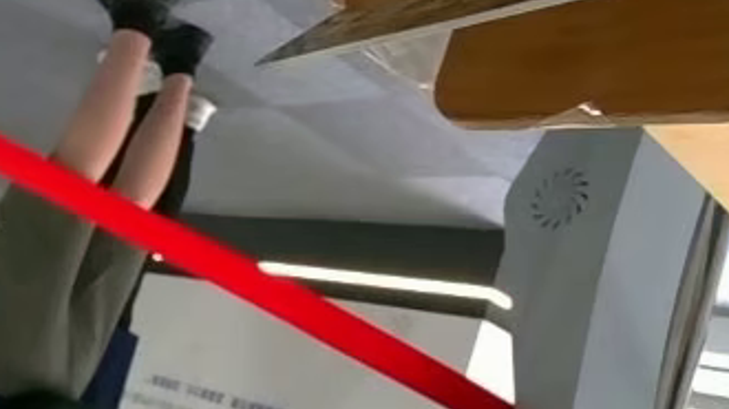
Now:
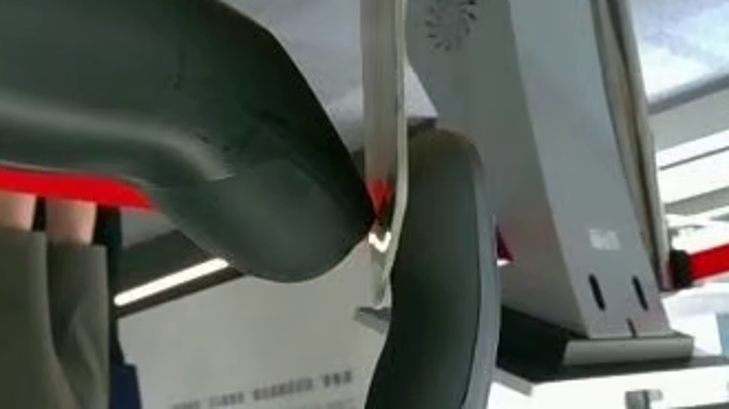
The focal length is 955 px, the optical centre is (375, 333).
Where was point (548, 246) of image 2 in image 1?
out of view
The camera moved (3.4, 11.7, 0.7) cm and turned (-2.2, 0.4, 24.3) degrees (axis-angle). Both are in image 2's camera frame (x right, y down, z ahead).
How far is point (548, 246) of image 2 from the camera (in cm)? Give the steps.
In image 1: out of view, so can't triangulate
Estimated depth ≈ 125.5 cm
